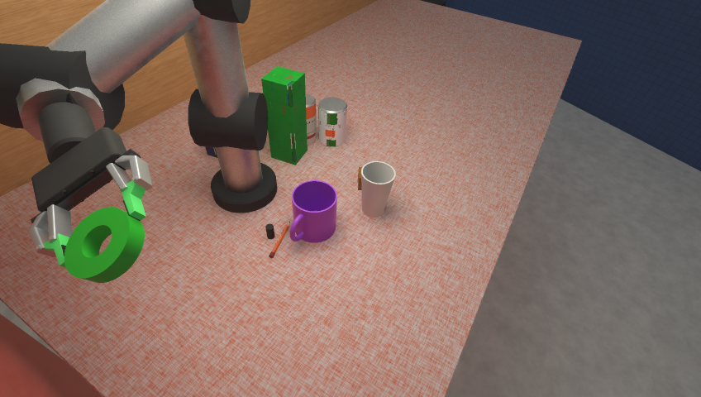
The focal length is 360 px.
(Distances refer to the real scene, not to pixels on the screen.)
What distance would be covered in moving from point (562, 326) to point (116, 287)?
60.73 inches

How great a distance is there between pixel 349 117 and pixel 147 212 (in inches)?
23.14

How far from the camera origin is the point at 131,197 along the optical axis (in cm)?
35.3

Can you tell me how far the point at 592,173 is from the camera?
2.136m

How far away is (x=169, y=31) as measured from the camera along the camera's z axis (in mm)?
491

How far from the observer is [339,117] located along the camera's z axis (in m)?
0.893

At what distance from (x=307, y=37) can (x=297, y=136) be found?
0.781m

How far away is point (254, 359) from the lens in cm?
56.7

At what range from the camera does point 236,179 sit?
0.743 meters

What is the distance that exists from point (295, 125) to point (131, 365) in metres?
0.547

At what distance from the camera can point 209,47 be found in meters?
0.542

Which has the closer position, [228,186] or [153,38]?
[153,38]

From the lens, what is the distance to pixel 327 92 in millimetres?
1158

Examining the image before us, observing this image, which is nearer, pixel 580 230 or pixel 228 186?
pixel 228 186

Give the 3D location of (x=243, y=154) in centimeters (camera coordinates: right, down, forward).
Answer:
(-21.0, -8.7, 70.4)

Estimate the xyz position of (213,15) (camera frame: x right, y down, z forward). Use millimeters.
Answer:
(-193, -259, 507)

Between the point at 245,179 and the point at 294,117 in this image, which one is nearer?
the point at 245,179
